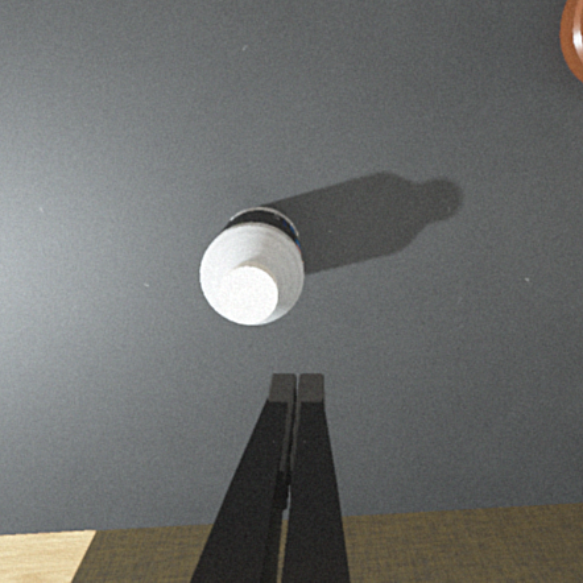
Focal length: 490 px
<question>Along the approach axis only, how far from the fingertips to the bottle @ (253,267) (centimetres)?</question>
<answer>About 11.0 cm.</answer>
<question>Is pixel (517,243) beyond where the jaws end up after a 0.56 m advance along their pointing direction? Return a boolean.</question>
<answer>False</answer>
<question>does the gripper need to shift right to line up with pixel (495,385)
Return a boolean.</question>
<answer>True</answer>
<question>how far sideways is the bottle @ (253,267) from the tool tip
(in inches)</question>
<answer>Probably 1.2 in to the left.</answer>
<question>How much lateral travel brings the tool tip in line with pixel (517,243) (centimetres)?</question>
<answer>Something like 15.7 cm to the right.</answer>
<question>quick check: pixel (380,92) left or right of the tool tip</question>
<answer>Right, that's it.</answer>
